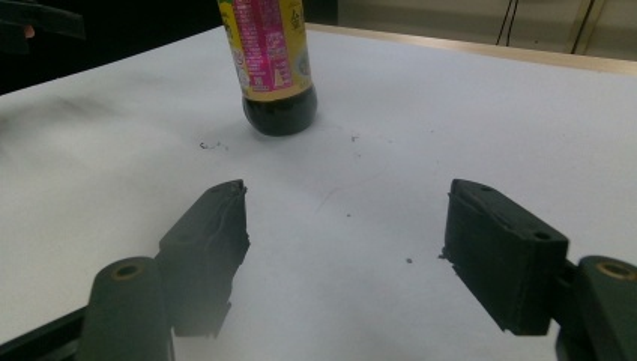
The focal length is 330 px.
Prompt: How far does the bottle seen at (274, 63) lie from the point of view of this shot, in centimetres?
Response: Roughly 24.1 centimetres

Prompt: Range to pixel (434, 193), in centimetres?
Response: Roughly 20.7 centimetres

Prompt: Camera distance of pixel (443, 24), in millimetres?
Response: Roughly 1402 millimetres

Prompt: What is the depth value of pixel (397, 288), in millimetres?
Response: Roughly 158 millimetres

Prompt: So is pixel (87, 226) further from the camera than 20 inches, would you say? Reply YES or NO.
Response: NO

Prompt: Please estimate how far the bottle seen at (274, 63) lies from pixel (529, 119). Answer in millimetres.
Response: Roughly 209 millimetres

